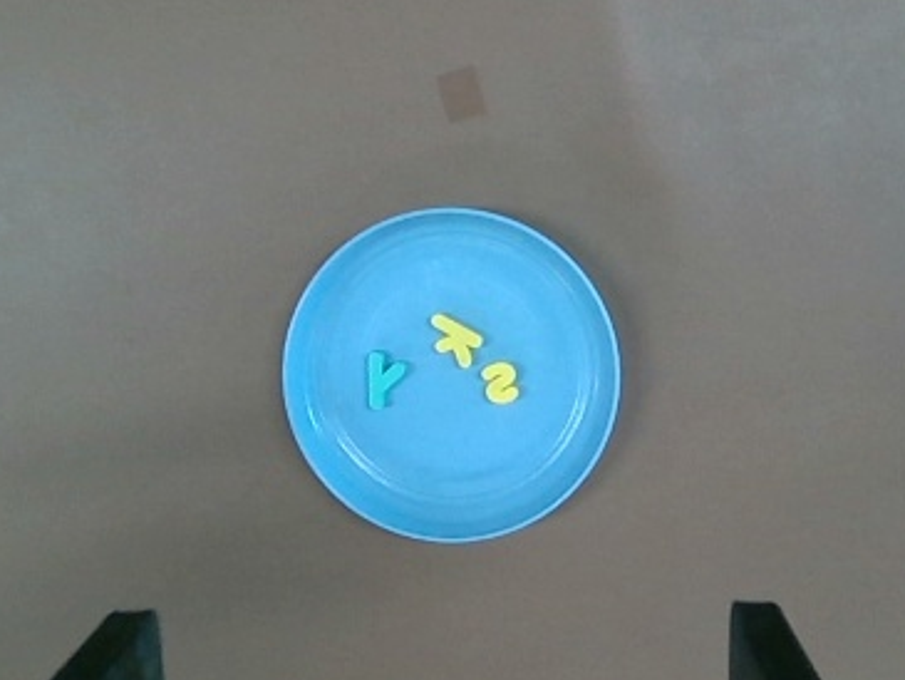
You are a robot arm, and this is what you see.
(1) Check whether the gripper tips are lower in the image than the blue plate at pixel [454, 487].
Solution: Yes.
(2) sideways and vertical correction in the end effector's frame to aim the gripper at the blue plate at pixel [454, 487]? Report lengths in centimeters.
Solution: 2 centimeters left, then 11 centimeters down.
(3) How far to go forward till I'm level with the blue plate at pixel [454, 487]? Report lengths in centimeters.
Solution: 41 centimeters.
